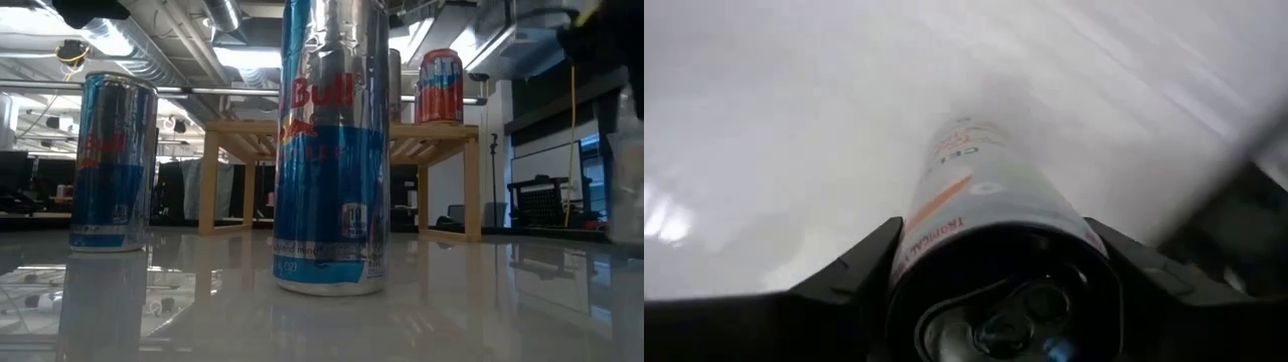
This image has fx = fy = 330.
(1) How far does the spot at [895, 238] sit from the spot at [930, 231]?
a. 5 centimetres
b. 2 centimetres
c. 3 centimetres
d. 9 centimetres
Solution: b
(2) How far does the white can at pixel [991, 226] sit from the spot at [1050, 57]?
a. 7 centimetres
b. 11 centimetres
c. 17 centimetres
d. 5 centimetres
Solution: c
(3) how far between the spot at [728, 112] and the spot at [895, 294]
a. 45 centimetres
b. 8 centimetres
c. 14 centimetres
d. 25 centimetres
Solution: d
